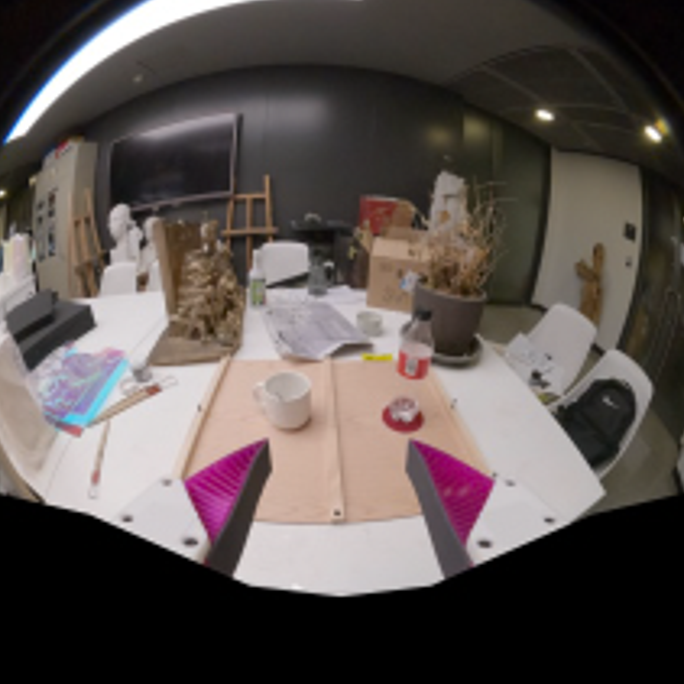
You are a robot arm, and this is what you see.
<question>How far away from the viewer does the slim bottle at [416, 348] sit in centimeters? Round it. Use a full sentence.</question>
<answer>Seen from the camera, the slim bottle at [416, 348] lies at a depth of 47 cm.</answer>
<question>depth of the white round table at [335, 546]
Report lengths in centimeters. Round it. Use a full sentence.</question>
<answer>The white round table at [335, 546] lies at roughly 33 cm from the camera.</answer>
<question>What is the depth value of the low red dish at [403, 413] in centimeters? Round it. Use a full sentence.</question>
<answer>From the lens, the low red dish at [403, 413] is about 55 cm away.</answer>
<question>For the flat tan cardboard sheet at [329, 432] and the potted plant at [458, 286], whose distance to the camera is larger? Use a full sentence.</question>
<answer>Depth comparison of the flat tan cardboard sheet at [329, 432] and the potted plant at [458, 286]: the farther is the potted plant.</answer>
